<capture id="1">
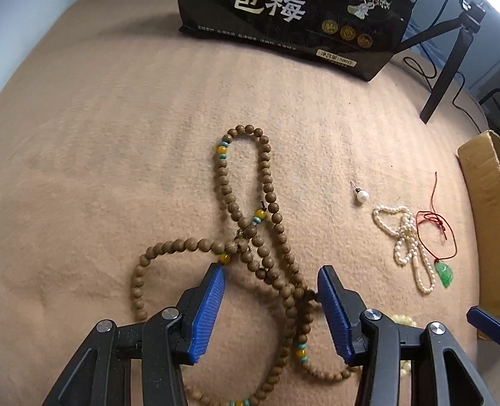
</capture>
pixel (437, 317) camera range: 132 mm
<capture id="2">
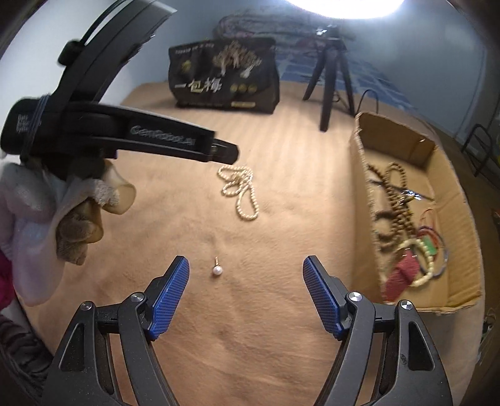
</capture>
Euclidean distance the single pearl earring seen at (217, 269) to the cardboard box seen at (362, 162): 176 mm
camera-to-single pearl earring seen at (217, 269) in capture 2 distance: 172 mm
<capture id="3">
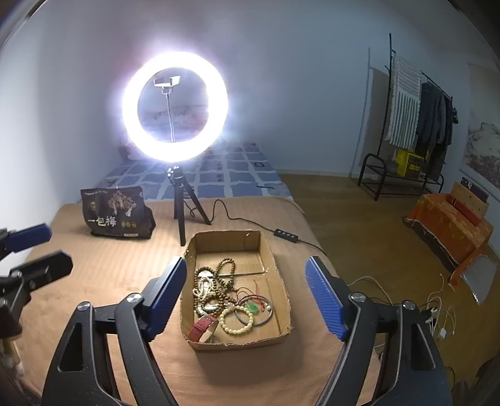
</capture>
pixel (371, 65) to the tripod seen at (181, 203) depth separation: 794 mm
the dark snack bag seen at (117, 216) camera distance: 459 mm
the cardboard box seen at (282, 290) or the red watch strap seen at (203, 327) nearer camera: The red watch strap
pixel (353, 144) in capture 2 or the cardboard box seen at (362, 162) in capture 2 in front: The cardboard box seen at (362, 162) in capture 2
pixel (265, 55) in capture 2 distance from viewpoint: 257 mm
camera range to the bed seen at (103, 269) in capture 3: 371 mm
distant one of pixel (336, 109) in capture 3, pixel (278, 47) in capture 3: Pixel (336, 109) in capture 3
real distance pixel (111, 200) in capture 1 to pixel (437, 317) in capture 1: 270 mm
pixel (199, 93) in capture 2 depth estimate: 344 mm
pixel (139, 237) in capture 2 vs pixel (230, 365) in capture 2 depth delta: 76 mm
